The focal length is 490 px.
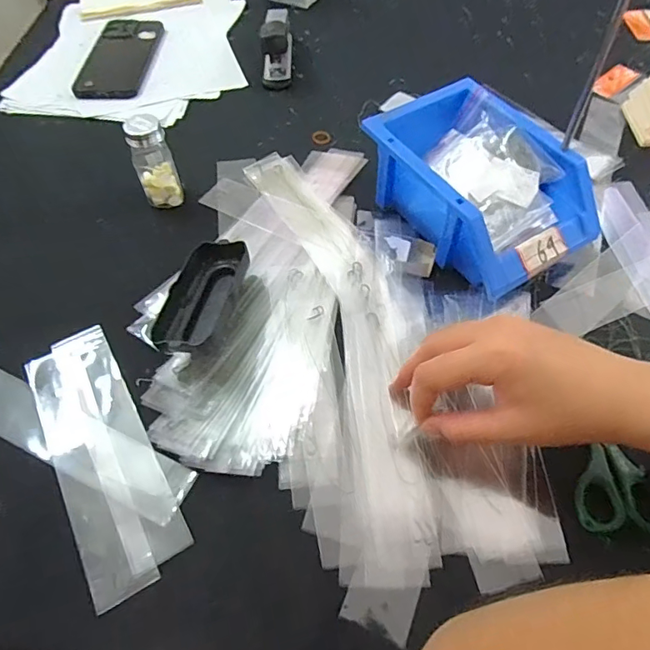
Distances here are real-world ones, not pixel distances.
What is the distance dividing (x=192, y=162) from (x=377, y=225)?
0.701ft

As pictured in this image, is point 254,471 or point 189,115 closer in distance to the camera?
point 254,471

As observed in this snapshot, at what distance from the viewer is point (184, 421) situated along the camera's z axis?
1.150 feet

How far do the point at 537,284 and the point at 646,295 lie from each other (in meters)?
0.090

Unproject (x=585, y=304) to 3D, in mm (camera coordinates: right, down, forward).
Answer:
(218, -17, 413)

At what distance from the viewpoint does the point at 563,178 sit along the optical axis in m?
0.401

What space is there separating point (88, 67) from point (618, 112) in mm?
611

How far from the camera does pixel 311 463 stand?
0.338 meters

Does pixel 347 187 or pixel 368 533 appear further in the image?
pixel 347 187

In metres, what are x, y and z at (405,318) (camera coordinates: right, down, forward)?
(0.065, -0.005, 0.399)

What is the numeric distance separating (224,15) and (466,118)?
1.354 ft

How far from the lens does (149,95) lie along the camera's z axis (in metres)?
0.566

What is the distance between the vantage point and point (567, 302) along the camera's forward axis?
41.3 centimetres

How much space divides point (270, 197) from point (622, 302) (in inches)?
12.84

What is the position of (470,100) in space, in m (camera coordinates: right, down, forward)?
(0.132, -0.203, 0.446)

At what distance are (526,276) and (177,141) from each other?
0.386m

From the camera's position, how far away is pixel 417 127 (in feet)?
1.487

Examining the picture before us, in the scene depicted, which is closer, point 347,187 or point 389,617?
point 389,617

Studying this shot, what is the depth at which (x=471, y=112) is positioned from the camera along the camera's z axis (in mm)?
445

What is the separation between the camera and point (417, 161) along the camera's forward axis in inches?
15.78

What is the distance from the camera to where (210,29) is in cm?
64.4

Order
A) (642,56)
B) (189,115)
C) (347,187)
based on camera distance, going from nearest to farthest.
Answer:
1. (347,187)
2. (189,115)
3. (642,56)

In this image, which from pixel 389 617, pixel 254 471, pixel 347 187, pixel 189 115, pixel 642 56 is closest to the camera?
pixel 389 617
